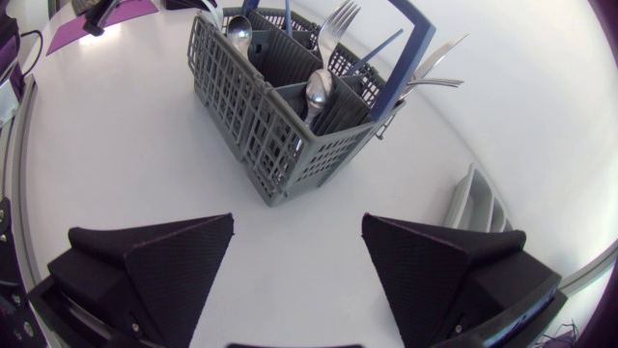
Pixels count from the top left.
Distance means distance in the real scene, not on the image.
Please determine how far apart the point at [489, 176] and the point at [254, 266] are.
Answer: approx. 0.725 metres
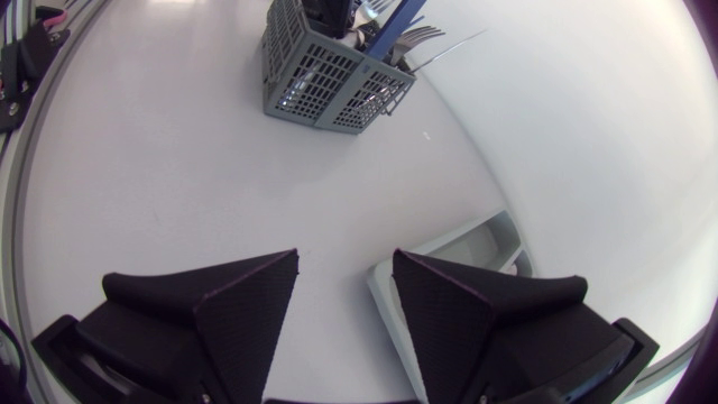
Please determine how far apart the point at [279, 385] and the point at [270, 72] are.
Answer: approx. 0.305 metres
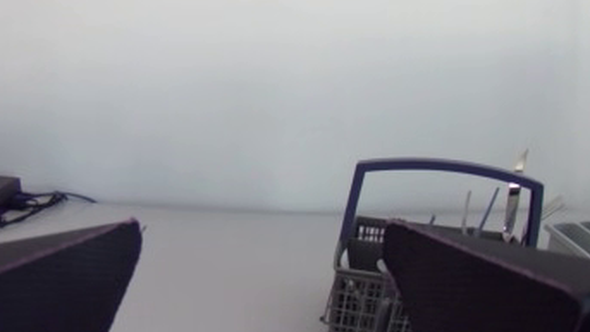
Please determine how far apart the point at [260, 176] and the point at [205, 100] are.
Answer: approx. 0.193 metres
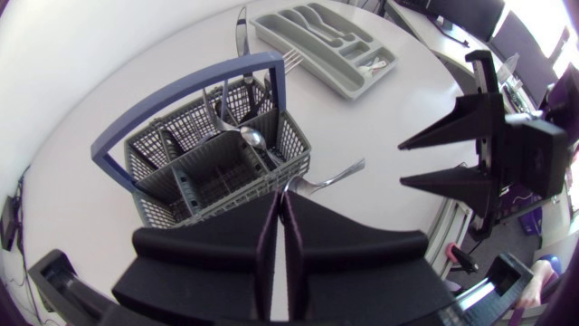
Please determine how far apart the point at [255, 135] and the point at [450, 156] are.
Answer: approx. 0.485 metres
